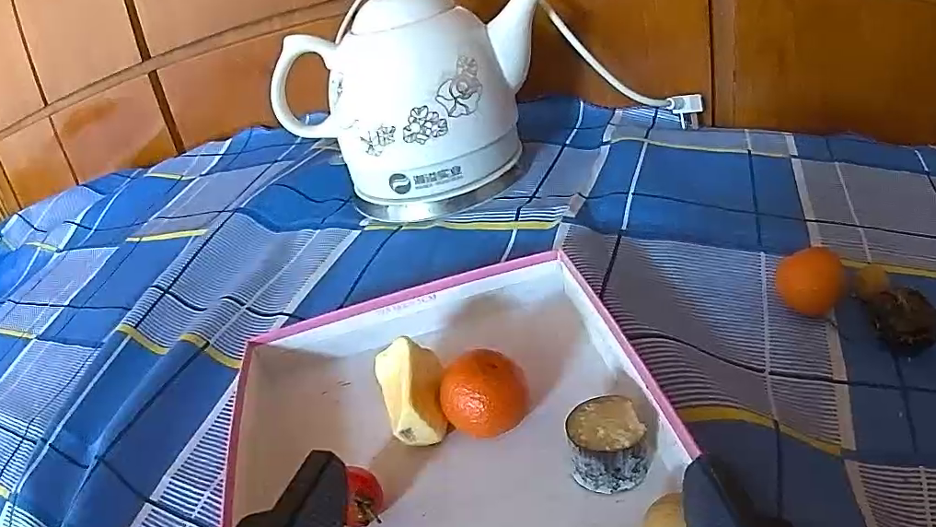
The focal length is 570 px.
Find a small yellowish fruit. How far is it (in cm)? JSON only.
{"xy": [408, 373], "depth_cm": 24.5}
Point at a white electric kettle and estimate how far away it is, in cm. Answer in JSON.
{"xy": [423, 82], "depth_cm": 37.7}
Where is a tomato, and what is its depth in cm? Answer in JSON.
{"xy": [367, 498], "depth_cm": 22.0}
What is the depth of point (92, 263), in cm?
51.2
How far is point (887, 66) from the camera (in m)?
0.431
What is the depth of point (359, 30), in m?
0.385
